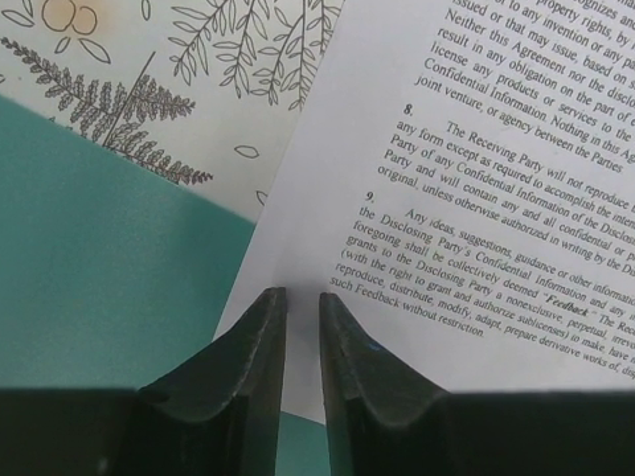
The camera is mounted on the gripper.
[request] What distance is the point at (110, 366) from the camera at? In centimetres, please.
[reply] 15.4
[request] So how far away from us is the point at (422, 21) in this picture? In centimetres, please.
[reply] 13.4
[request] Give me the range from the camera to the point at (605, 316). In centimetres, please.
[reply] 16.3
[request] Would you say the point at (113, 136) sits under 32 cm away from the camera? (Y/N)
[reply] Y
